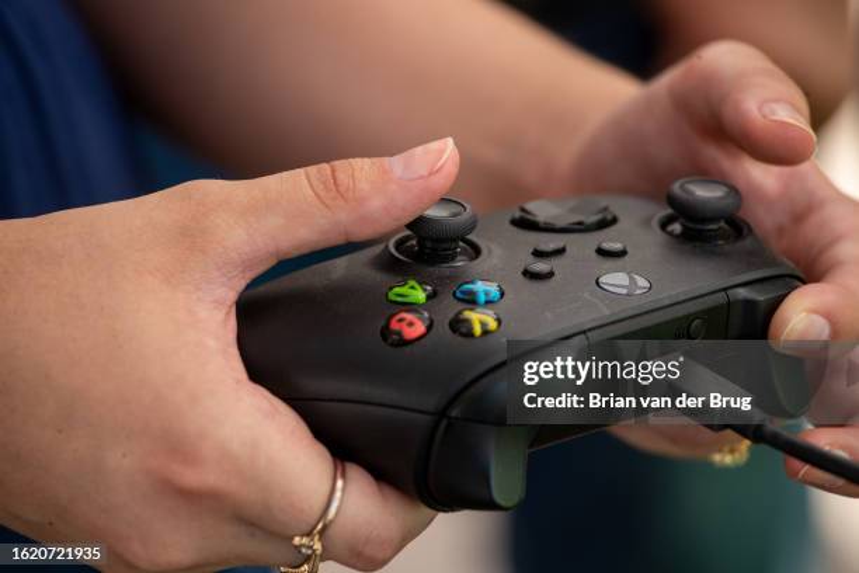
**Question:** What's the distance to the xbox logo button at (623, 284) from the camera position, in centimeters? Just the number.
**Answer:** 42.7

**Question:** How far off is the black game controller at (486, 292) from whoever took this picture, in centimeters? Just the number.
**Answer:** 41.9

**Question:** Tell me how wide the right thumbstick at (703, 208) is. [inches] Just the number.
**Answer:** 0.7

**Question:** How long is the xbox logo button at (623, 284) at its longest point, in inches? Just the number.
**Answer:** 0.5

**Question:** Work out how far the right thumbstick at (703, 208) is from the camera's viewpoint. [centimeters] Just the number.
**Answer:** 45.6

